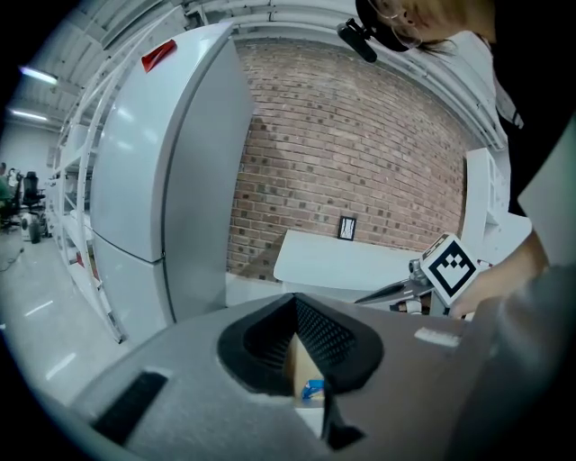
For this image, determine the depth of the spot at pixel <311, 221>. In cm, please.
85.5 centimeters.
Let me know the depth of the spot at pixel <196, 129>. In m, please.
0.323 meters.
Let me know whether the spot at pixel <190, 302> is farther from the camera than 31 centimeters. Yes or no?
Yes.
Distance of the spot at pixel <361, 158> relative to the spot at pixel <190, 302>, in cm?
123.8 centimeters.
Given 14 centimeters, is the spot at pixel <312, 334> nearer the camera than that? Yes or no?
Yes.
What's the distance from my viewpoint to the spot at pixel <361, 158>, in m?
0.795 meters.
